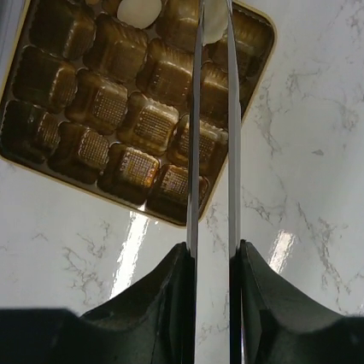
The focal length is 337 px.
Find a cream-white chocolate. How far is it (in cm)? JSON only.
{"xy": [214, 32], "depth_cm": 17.4}
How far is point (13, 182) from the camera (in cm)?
32.2
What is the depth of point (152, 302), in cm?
8.1
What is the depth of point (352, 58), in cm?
31.5
